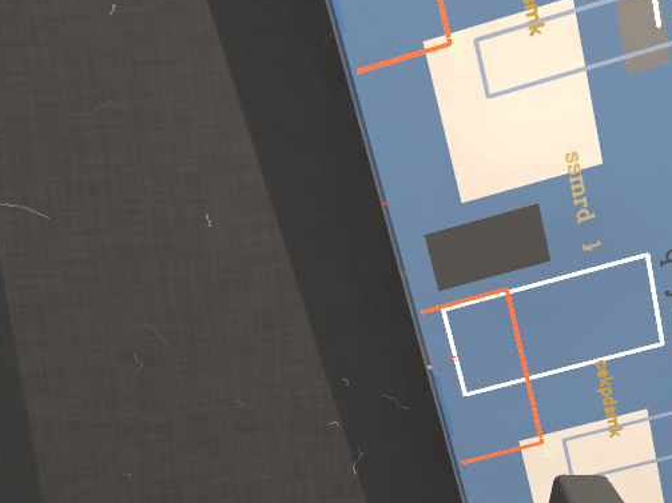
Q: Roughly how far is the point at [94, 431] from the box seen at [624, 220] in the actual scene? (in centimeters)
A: 15.7 centimeters
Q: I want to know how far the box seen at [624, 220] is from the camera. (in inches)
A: 7.8 inches
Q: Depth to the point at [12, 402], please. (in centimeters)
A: 119.2 centimeters
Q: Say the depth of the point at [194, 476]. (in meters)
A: 0.245 meters
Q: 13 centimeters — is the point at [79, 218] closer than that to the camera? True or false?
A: False
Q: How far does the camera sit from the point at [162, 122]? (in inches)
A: 8.3 inches
